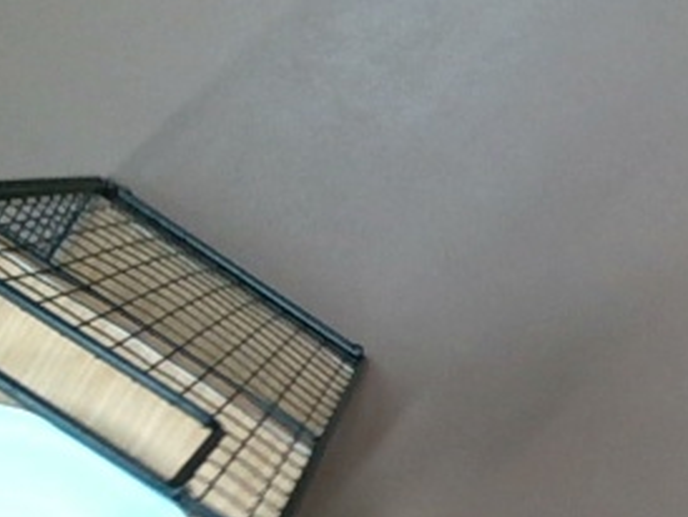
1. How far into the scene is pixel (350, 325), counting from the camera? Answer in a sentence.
The depth of pixel (350, 325) is 19.8 inches.
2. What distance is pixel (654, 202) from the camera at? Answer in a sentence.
In camera coordinates, pixel (654, 202) has a depth of 18.7 inches.
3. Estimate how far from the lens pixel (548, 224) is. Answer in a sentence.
The depth of pixel (548, 224) is 19.1 inches.
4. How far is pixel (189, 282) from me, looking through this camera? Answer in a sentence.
The photo places pixel (189, 282) at a depth of 17.8 inches.
